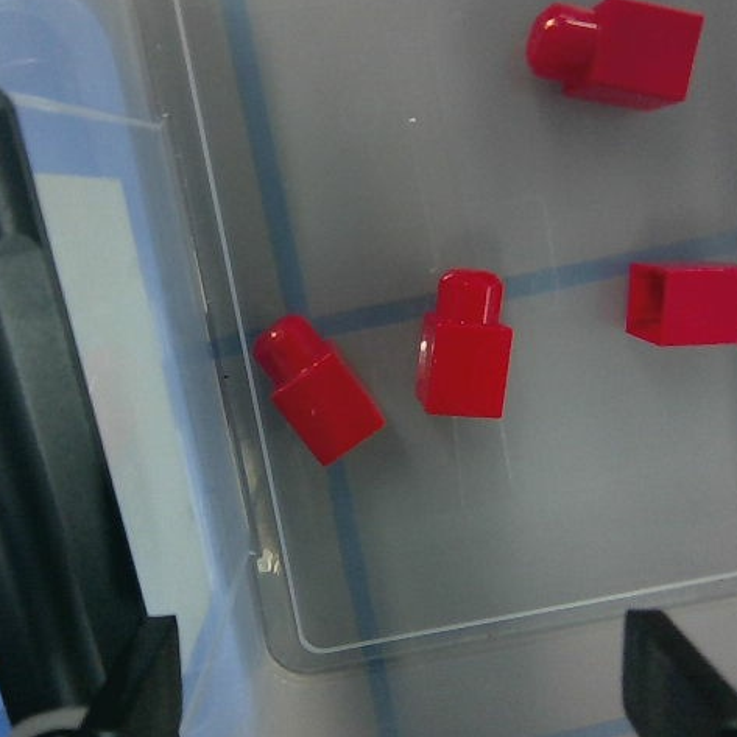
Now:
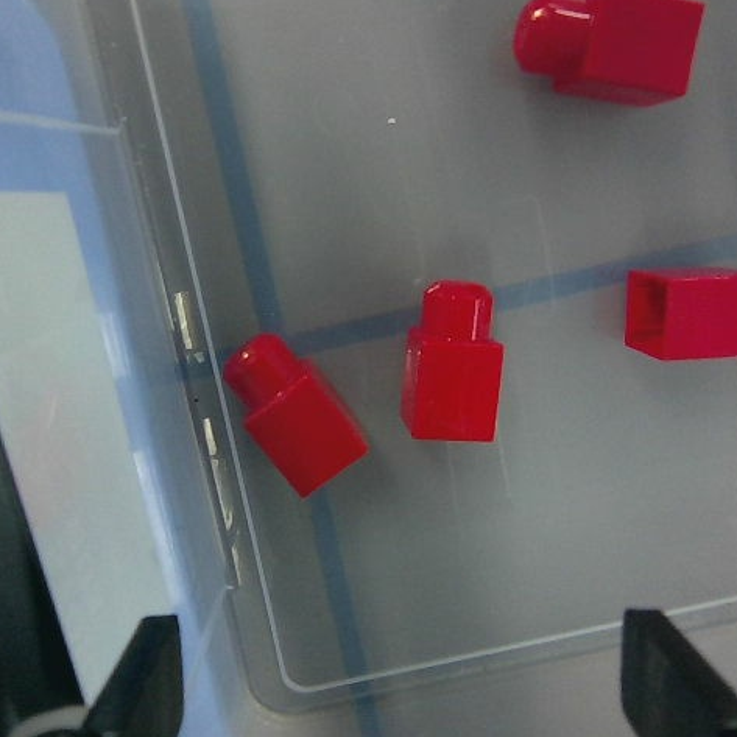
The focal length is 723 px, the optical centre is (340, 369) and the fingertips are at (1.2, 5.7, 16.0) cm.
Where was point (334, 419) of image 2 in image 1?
[354, 393]
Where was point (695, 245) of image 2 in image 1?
[694, 241]
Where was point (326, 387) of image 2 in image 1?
[347, 365]
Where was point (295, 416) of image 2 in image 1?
[318, 392]
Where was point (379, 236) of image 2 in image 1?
[398, 228]
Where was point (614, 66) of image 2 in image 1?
[618, 71]
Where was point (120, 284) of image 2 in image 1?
[163, 265]
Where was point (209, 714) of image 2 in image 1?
[233, 670]
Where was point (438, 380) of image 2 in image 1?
[451, 359]
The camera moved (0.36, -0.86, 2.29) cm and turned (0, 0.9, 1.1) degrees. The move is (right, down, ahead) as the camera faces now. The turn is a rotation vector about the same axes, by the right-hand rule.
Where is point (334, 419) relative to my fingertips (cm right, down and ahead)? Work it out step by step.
Match in image 1: (354, 393)
Lens distortion: small
Corrected for the turn = (354, 393) rotated by (0, -0.9, -1.1) degrees = (343, 393)
Parallax in y = 393 - 419 = -26 px
Pixels from centre = 393 - 369 = 24 px
Depth = (focal length * move down - pixels from centre * move ahead) / parallax = (723 * (-0.86) - 24 * 2.29) / (-26) = (-621.78 - 54.96) / (-26) = -676.74 / (-26) = 26.0 cm
Right of the camera = (x - centre x) * depth / focal length = (334 - 340) * 26.0 / 723 = -0.2 cm
Down from the camera = (y - centre y) * depth / focal length = (419 - 369) * 26.0 / 723 = 1.8 cm
Offset = (right, down, depth) - fingertips = (-0.2, 1.8, 26.0) - (1.2, 5.7, 16.0) = (-1.4, -3.9, 10.0) cm
Between the fingers? no
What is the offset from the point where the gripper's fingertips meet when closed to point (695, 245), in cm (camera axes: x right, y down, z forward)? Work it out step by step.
Match in image 1: (694, 241)
Lens distortion: small
Corrected for the turn = (694, 241) rotated by (0, -0.9, -1.1) degrees = (678, 235)
Parallax in x = 678 - 695 = -17 px
Pixels from centre = 678 - 340 = 338 px
Depth = (focal length * move right - pixels from centre * move ahead) / parallax = (723 * 0.36 - 338 * 2.29) / (-17) = (260.28 - 774.02) / (-17) = -513.74 / (-17) = 30.2 cm
Right of the camera = (x - centre x) * depth / focal length = (695 - 340) * 30.2 / 723 = 14.8 cm
Down from the camera = (y - centre y) * depth / focal length = (245 - 369) * 30.2 / 723 = -5.2 cm
Offset = (right, down, depth) - fingertips = (14.8, -5.2, 30.2) - (1.2, 5.7, 16.0) = (13.6, -10.9, 14.2) cm
Between the fingers? no
